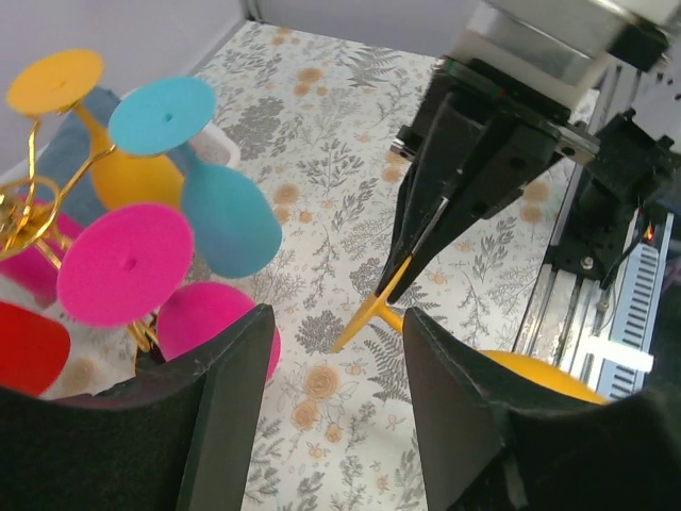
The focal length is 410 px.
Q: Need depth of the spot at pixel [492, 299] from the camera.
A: about 504 millimetres
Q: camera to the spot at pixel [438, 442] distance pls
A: about 96 millimetres
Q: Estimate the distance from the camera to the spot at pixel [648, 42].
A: about 120 millimetres
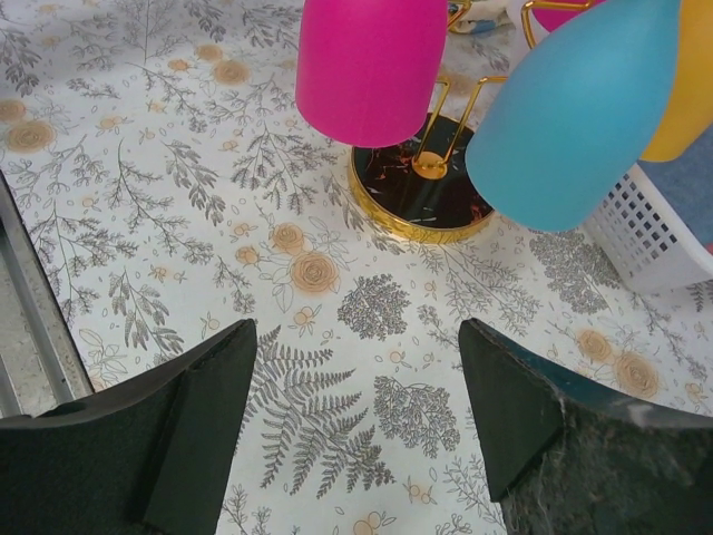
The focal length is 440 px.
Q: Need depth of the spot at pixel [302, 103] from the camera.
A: about 252 millimetres
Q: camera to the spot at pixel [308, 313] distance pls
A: about 351 millimetres
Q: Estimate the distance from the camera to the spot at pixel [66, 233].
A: about 353 millimetres
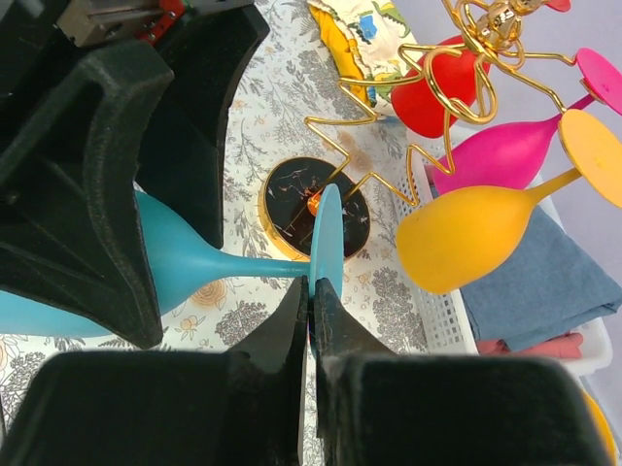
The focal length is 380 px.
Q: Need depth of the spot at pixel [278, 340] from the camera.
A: about 85 millimetres
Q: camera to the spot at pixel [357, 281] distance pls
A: about 493 millimetres
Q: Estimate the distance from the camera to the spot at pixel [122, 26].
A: about 97 millimetres
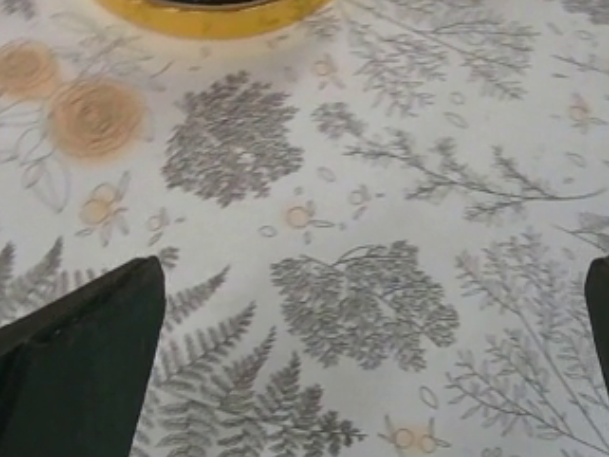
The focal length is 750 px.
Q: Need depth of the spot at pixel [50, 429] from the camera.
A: about 105 millimetres
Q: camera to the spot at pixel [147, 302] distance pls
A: about 144 millimetres
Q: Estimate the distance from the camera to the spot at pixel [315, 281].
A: about 297 millimetres
